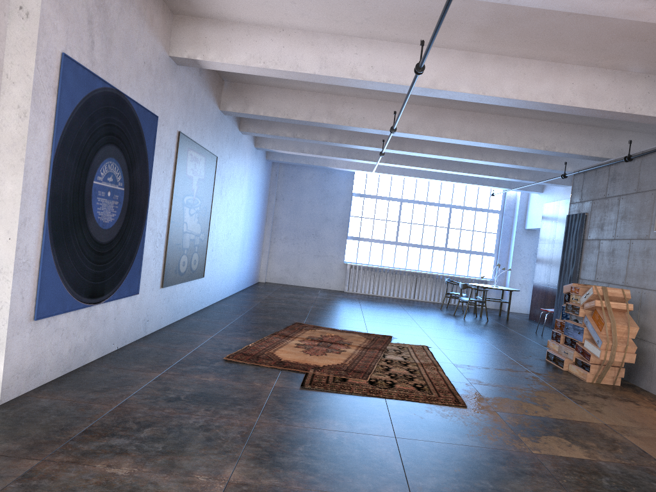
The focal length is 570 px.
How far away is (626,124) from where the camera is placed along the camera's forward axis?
9.39 meters

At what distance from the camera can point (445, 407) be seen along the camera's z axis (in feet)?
18.1

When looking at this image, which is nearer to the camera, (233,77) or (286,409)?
(286,409)

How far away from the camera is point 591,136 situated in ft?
32.1

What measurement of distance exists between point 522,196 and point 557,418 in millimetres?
12075

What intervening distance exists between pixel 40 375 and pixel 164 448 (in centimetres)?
169

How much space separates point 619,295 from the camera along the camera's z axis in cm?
772

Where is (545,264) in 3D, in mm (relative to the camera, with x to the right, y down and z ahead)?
(4997, 168, 14663)

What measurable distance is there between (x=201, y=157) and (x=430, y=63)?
154 inches

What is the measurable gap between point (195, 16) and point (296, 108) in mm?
3058

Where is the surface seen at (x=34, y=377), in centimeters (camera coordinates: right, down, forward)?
(-258, 96, 460)

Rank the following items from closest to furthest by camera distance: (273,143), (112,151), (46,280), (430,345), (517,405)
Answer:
(46,280), (112,151), (517,405), (430,345), (273,143)

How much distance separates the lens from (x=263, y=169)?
1524 centimetres

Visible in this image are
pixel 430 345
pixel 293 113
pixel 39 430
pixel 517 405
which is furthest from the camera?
pixel 293 113

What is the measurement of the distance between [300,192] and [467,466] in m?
13.7

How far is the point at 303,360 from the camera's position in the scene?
6763mm

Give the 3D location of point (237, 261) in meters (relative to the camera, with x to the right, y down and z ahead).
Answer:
(-2.63, 0.08, 13.00)

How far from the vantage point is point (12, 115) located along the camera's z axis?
410 cm

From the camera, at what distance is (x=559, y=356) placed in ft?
27.9

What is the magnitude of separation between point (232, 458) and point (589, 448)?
3021 mm

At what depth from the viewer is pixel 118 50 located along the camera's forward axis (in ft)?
17.9

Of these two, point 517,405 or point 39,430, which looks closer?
point 39,430
